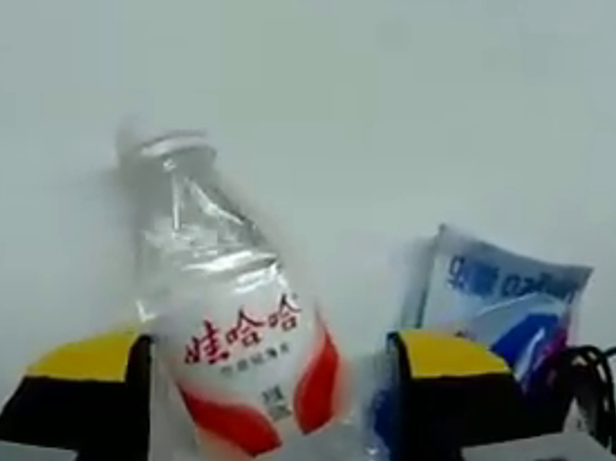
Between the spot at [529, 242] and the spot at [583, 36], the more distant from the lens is the spot at [583, 36].
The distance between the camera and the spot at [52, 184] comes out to 16.8 cm.
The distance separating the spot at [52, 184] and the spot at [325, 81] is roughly 14.3 cm.
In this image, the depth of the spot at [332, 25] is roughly 25.0 cm.
